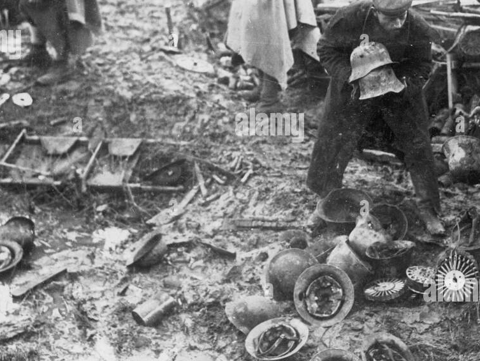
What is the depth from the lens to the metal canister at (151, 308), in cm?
560.2
